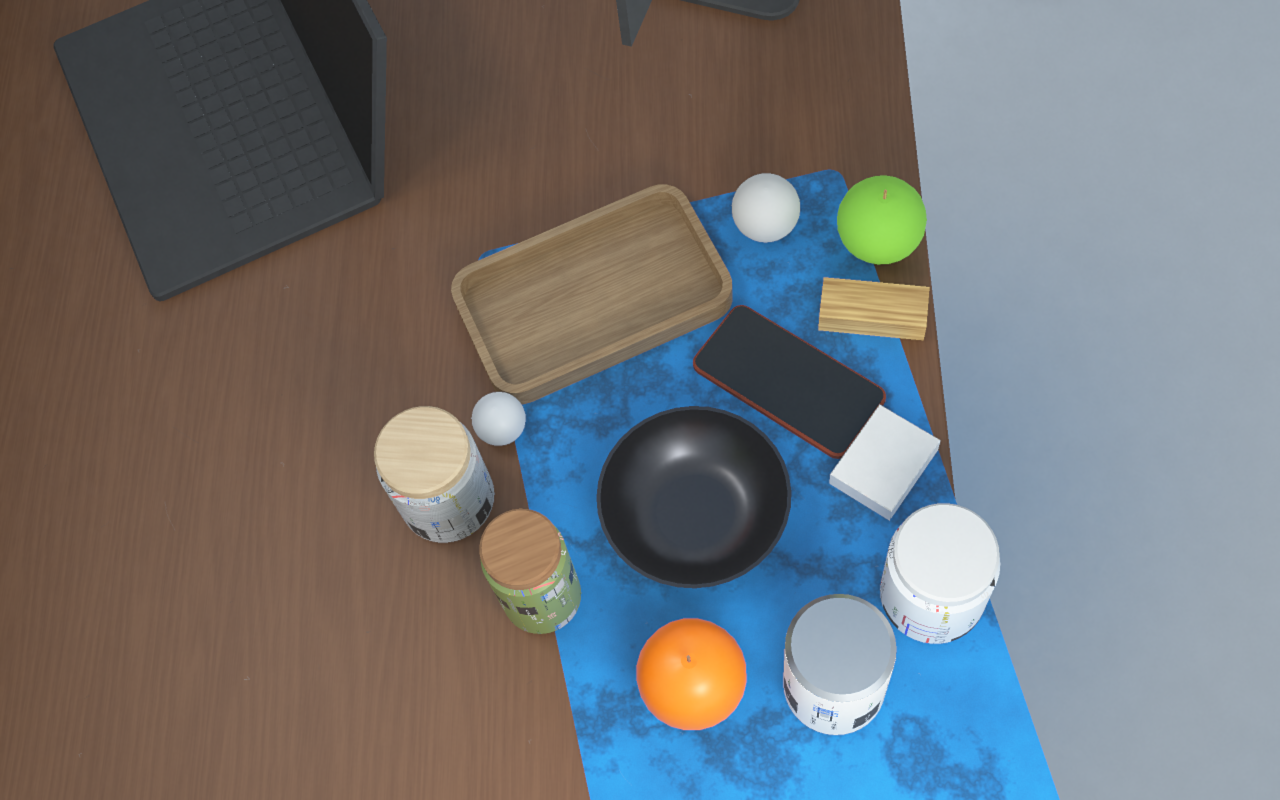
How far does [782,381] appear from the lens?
1.179 meters

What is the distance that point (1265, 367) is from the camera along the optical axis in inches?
77.01

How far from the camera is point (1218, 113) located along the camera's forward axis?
2128mm

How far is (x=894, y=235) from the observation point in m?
1.174

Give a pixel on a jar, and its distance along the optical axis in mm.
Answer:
(434, 474), 1063 mm

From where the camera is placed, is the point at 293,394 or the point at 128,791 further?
the point at 293,394

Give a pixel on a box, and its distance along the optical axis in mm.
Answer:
(884, 462), 1130 mm

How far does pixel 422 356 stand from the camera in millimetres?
1224

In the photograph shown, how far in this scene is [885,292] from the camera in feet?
3.900

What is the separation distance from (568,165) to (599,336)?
175 millimetres

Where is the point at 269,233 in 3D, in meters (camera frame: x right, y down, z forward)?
(-0.320, -0.144, 1.273)

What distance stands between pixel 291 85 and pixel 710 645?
66.1cm

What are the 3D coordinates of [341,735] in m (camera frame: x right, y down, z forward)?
(-0.222, 0.249, 1.096)

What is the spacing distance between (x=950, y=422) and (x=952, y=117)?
1.608 ft

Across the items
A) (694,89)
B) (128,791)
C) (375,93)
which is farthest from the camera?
(694,89)

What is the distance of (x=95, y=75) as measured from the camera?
4.465ft

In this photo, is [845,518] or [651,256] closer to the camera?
[845,518]

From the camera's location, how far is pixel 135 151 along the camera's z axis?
1321mm

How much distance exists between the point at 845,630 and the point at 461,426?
31.4cm
